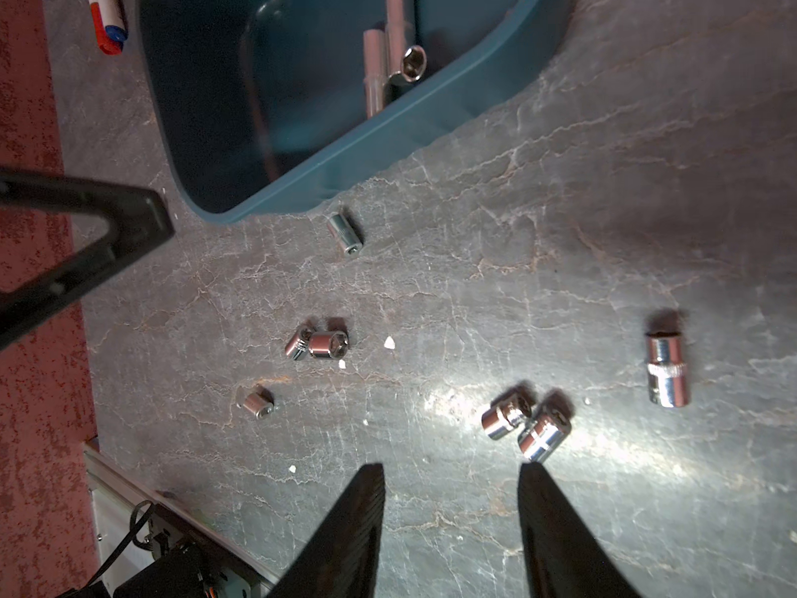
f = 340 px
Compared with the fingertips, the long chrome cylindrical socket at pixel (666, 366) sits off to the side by 3.8 in to the right.
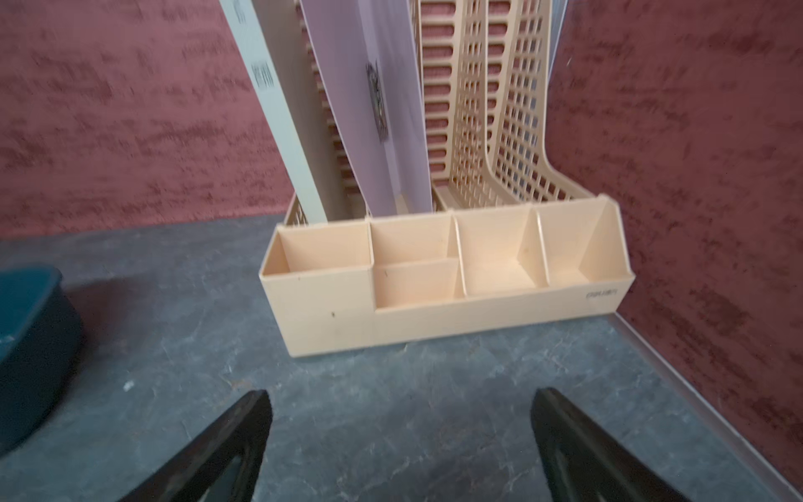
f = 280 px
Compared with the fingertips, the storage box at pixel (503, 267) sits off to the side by 4.5 in to the right.
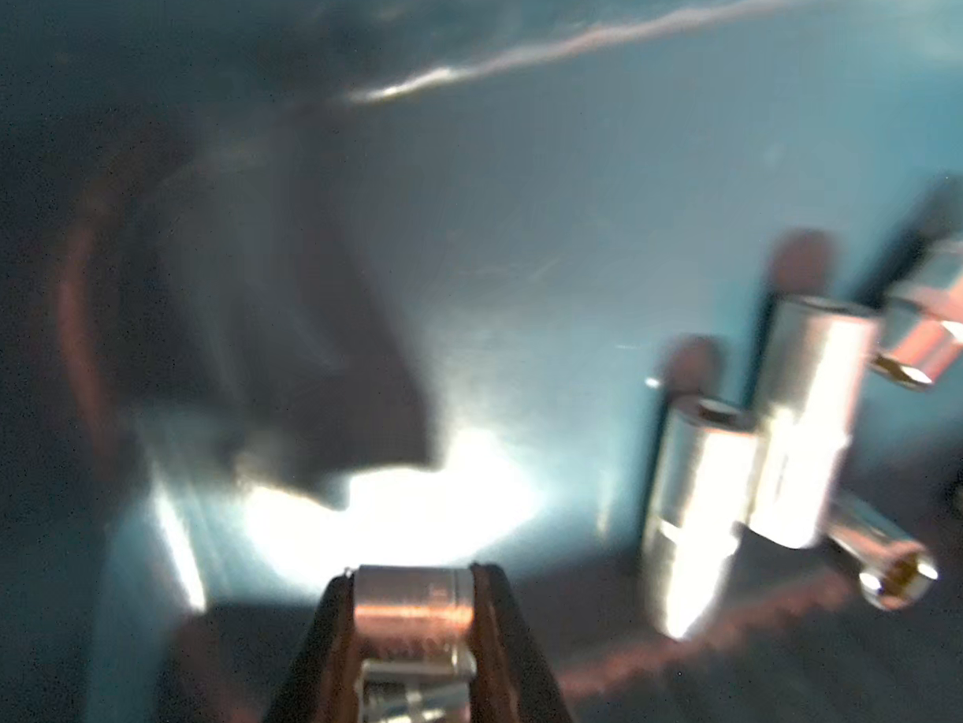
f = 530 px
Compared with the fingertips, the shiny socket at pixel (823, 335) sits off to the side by 3.1 in to the right.
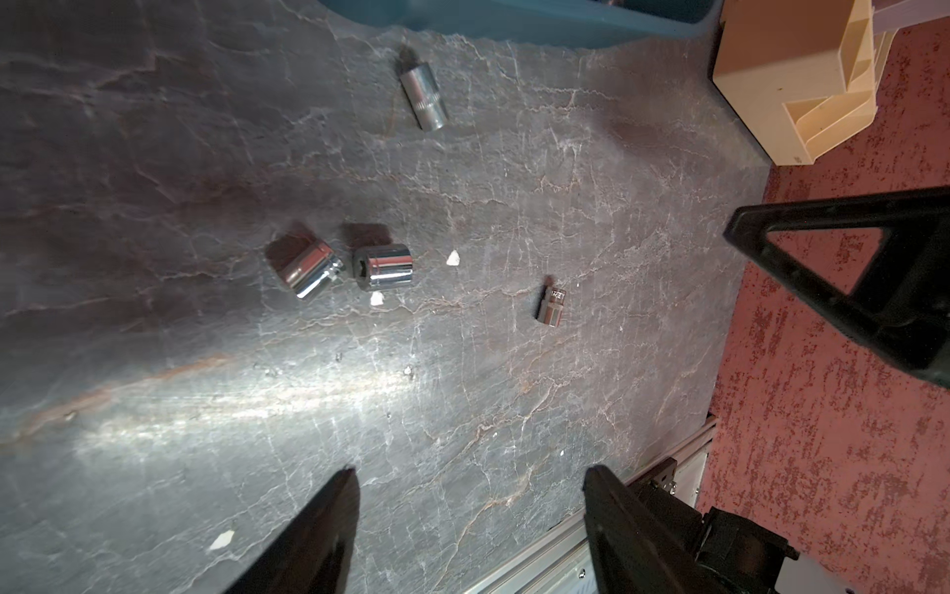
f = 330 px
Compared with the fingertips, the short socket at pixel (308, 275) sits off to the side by 2.5 in to the left.
